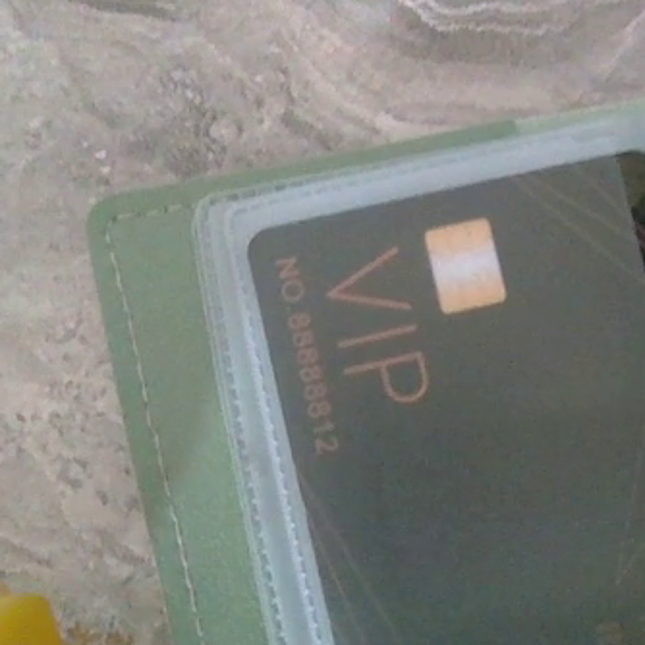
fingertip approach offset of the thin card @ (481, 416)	14 millimeters
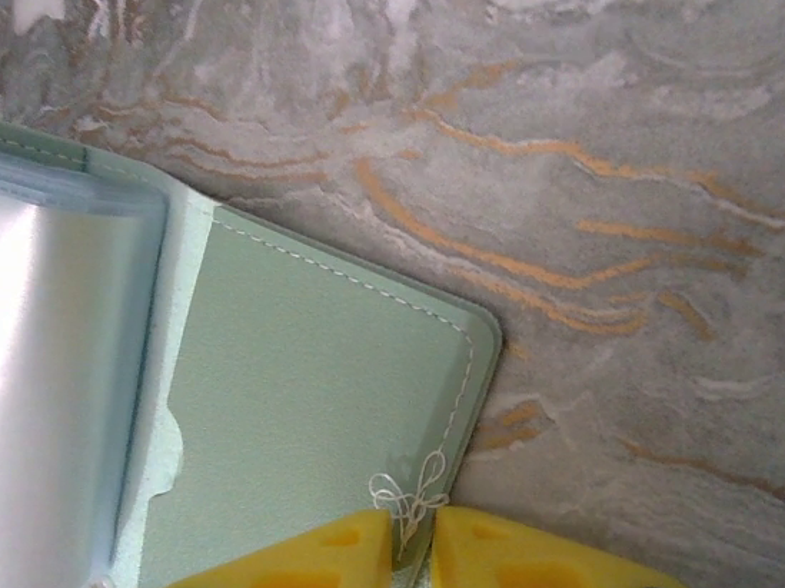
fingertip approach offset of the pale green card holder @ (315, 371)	18 millimeters
